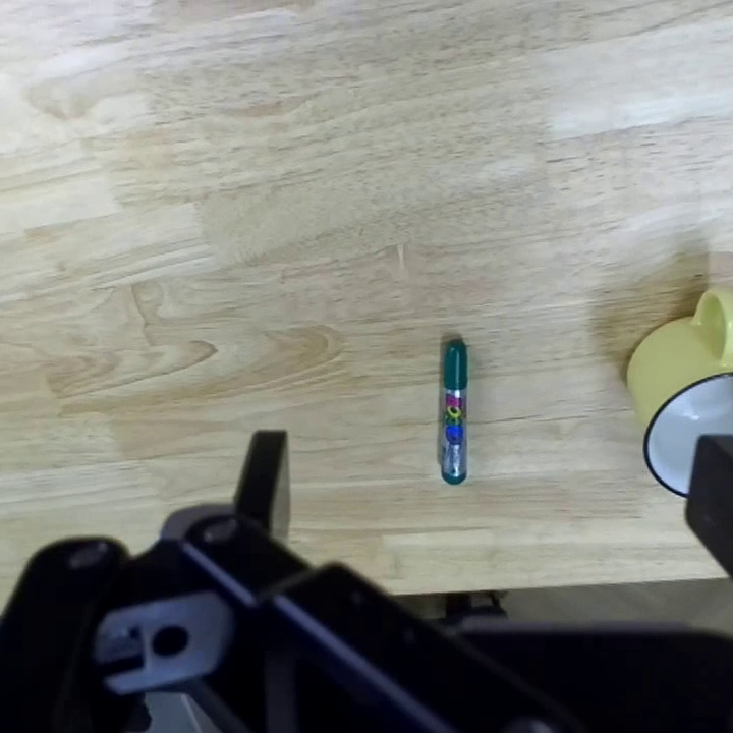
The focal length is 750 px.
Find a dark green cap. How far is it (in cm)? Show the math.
Location: (455, 349)
Opposite edges: (456, 339), (456, 389)
Apparent size = 389 - 339 = 50 px
Physical size: about 3.6 cm
Depth = focal length * physical size / apparent size = 750 * 3.6 / 50 = 54.0 cm
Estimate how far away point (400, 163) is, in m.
0.467
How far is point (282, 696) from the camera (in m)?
0.098
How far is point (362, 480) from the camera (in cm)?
60.0
